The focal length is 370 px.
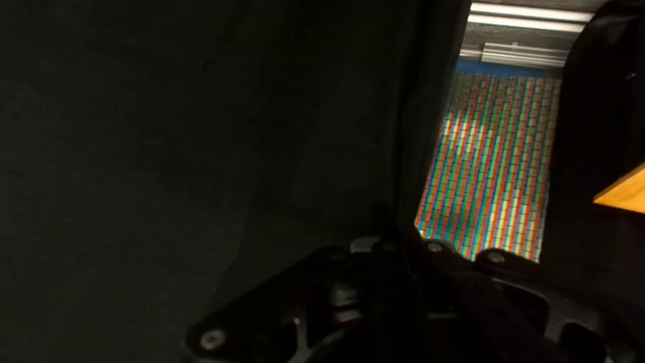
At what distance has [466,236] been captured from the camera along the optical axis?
1.561 m

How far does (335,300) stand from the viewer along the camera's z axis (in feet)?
0.394

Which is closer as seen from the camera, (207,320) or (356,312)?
(207,320)

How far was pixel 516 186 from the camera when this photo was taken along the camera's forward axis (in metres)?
1.583

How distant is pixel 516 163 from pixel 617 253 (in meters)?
0.524

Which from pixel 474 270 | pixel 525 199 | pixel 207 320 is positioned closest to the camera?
pixel 207 320

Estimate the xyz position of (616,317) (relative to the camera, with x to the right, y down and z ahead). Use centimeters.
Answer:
(7.3, 3.4, 9.3)

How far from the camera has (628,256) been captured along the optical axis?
4.019 ft

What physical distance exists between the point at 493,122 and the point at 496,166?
0.786 ft

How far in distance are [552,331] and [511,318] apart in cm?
2.6

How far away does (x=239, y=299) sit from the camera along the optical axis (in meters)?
0.099

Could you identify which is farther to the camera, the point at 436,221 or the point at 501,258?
the point at 436,221

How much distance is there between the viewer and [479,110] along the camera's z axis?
1805mm

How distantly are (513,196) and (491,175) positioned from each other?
5.24 inches

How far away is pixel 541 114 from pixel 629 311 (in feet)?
6.169

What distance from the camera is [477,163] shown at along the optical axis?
1.684 m

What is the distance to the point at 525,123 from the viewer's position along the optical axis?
170.0 cm

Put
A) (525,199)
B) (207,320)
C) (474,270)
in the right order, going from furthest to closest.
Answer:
(525,199)
(474,270)
(207,320)

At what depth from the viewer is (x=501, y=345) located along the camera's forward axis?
0.077 meters

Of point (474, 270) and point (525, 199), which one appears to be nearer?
point (474, 270)

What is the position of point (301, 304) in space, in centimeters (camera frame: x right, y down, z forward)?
(-0.6, 3.3, 10.0)

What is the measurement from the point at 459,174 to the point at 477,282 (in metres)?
1.690

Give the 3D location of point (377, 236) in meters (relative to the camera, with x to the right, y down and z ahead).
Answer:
(0.021, 0.020, 0.143)
